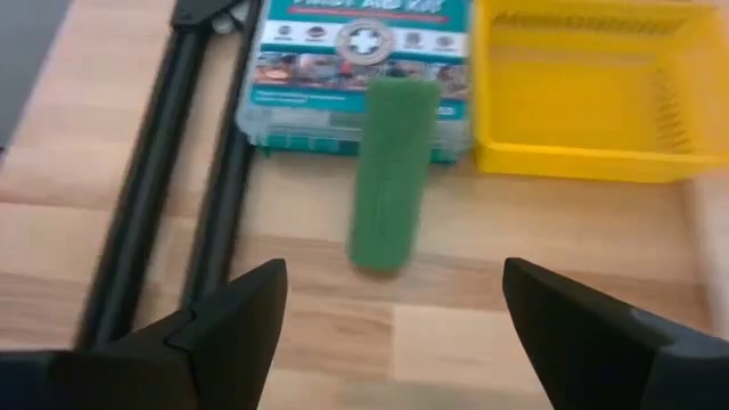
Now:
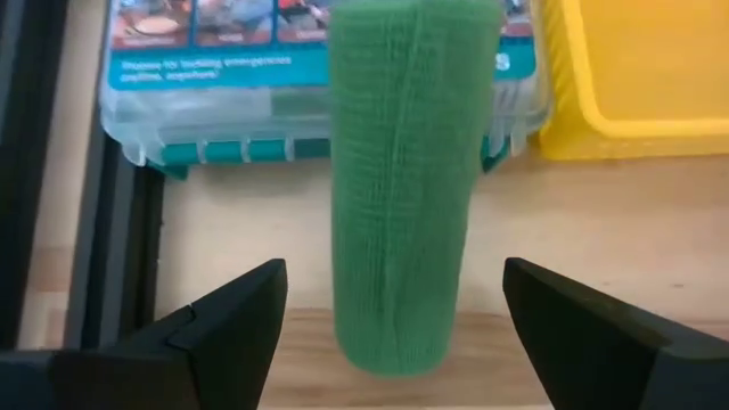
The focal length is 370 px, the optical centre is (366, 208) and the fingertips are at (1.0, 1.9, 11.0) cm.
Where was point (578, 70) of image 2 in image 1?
[484, 118]
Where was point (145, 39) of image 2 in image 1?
[270, 80]
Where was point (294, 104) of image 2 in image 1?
[341, 121]
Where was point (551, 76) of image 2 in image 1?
[475, 121]
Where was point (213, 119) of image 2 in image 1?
[298, 124]
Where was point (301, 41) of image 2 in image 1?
[350, 90]
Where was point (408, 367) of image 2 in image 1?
[385, 267]
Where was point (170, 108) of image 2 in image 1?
[277, 116]
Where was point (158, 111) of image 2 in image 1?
[271, 116]
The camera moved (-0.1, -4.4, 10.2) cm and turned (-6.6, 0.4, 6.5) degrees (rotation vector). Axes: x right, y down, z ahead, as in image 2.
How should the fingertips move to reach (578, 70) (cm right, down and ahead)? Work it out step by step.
Match in image 1: (484, 118)
Lens distortion: small
Without the rotation = (484, 118) rotated by (6.6, -0.4, -6.5) degrees = (472, 58)
Shift in x = 472 - 578 = -106 px
Pixels from centre = 472 - 366 = 106 px
Depth = (focal length × move right - pixels from centre × move ahead) / shift = (370 × (-0.1) - 106 × 10.2) / (-106) = (-37 - 1081.2) / (-106) = -1118.2 / (-106) = 10.5 cm
Right of the camera = (x - centre x) × depth / focal length = (578 - 366) × 10.5 / 370 = 6.0 cm
Down from the camera = (y - centre y) × depth / focal length = (70 - 208) × 10.5 / 370 = -3.9 cm
Offset = (right, down, depth) - fingertips = (6.0, -3.9, 10.5) - (1.0, 1.9, 11.0) = (5.0, -5.8, -0.5) cm
If I closed now, would that point be between the fingertips? no
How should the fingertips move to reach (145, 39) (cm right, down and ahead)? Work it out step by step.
Match in image 1: (270, 80)
Lens distortion: small
Without the rotation = (270, 80) rotated by (6.6, -0.4, -6.5) degrees = (246, 43)
Shift in x = 246 - 145 = 101 px
Pixels from centre = 246 - 366 = -120 px
Depth = (focal length × move right - pixels from centre × move ahead) / shift = (370 × (-0.1) - (-120) × 10.2) / 101 = (-37 - (-1224)) / 101 = 1187 / 101 = 11.8 cm
Right of the camera = (x - centre x) × depth / focal length = (145 - 366) × 11.8 / 370 = -7.0 cm
Down from the camera = (y - centre y) × depth / focal length = (39 - 208) × 11.8 / 370 = -5.4 cm
Offset = (right, down, depth) - fingertips = (-7.0, -5.4, 11.8) - (1.0, 1.9, 11.0) = (-8.0, -7.3, 0.8) cm
If I closed now, would that point be between the fingertips? no
